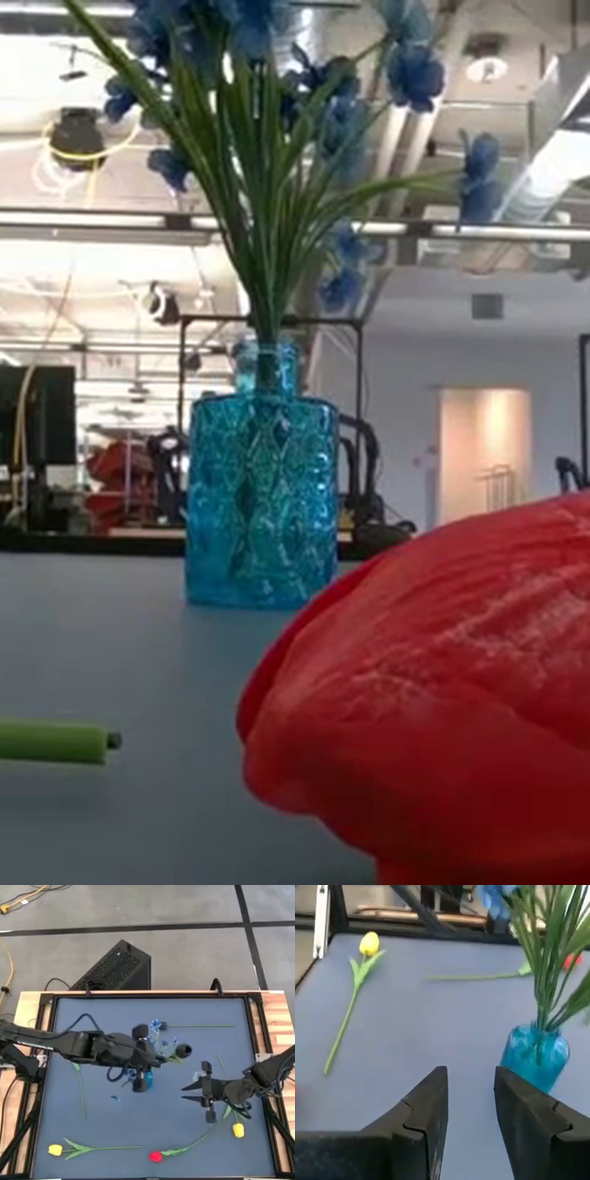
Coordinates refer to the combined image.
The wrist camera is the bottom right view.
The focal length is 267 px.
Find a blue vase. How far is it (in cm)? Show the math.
Pixel: (534, 1056)
Endpoints: (509, 1035), (563, 1068)
Apparent size = sqrt((563 - 509)^2 + (1068 - 1035)^2) = 63 px
Actual size: about 6.2 cm
Depth = focal length * actual size / apparent size = 267 * 6.2 / 63 = 26.3 cm
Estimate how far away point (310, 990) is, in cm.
44.3
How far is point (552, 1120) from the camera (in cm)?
6.4
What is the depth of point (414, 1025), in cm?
40.0
